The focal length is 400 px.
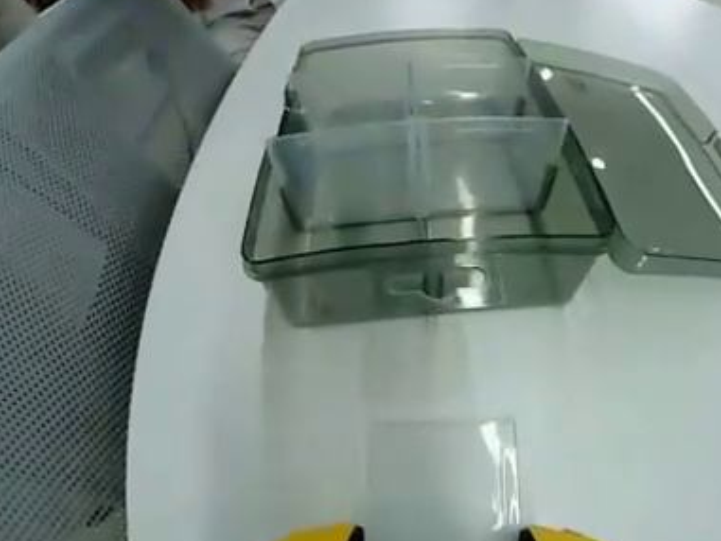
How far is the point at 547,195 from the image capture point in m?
0.155

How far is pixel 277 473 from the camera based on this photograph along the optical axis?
4.88 inches

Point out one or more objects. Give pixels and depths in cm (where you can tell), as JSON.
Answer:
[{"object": "flat clear divider", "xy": [441, 477]}, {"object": "mesh chair", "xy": [8, 267]}, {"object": "box", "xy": [424, 193], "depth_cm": 16.6}]

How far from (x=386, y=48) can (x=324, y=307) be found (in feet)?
0.503

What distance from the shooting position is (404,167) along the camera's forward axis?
152mm

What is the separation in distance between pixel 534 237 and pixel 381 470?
0.088 metres

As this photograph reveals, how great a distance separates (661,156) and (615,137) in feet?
0.084

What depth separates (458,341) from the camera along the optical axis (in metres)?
0.140

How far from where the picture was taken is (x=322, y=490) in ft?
0.388

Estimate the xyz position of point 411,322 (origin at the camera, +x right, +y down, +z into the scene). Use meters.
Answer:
(0.019, 0.019, 0.147)

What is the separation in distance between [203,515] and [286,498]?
0.036 meters

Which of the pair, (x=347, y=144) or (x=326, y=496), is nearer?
(x=326, y=496)

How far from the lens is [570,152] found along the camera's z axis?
0.135 meters

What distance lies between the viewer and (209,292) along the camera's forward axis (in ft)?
0.568

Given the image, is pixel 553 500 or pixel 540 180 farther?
pixel 540 180

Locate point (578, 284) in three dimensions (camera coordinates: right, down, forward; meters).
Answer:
(0.075, 0.003, 0.125)

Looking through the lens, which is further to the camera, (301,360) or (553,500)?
(301,360)

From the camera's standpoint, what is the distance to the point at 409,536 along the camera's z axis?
4.13 inches
